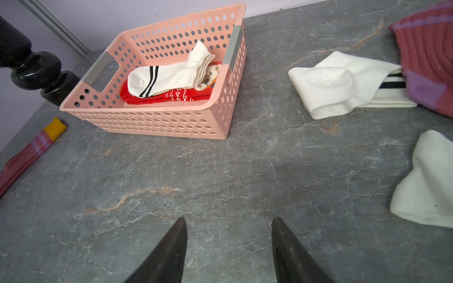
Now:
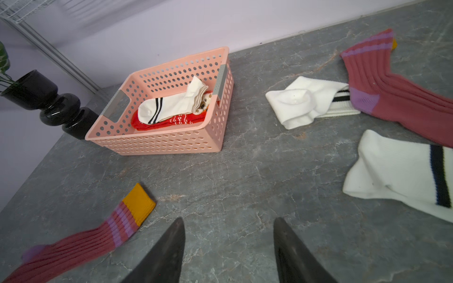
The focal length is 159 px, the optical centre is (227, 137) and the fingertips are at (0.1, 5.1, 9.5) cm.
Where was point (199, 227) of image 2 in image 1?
[196, 231]
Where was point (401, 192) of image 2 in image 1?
out of view
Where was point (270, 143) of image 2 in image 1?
[290, 134]
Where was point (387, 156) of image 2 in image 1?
out of view
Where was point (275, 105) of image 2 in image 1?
[303, 87]
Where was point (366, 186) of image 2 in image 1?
[425, 207]
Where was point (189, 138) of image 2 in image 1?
[189, 120]
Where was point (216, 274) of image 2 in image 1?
out of view
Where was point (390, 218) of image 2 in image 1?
out of view
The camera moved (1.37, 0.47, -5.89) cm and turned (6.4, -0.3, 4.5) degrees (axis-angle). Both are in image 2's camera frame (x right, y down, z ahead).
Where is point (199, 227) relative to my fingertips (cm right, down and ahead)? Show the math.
In image 1: (196, 231)
Lens distortion: small
Without the rotation = (196, 231) rotated by (-6.4, 0.3, -4.5) degrees = (203, 259)
Shift in y = 259 − 227 = 32 px
Pixels from centre = 259 − 137 = 122 px
Depth = (focal length × move down − pixels from centre × move ahead) / shift = (159 × 0.47 − 122 × (-5.89)) / 32 = (74.73 − (-718.58)) / 32 = 793.31 / 32 = 24.8 cm
Right of the camera ≈ -4.3 cm
Down from the camera ≈ 13.1 cm
Offset = (right, down, depth) − fingertips = (-4.3, 13.1, 24.8) − (0.1, 5.1, 9.5) = (-4.4, 8.0, 15.3) cm
Would the fingertips close on that exact spot? no
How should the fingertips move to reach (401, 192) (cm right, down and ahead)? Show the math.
In image 1: out of view, so can't triangulate
Depth ≈ 17.9 cm
Right of the camera ≈ 19.7 cm
Down from the camera ≈ 5.8 cm
Offset = (right, down, depth) − fingertips = (19.7, 5.8, 17.9) − (0.1, 5.1, 9.5) = (19.6, 0.7, 8.4) cm
Would the fingertips close on that exact spot? no
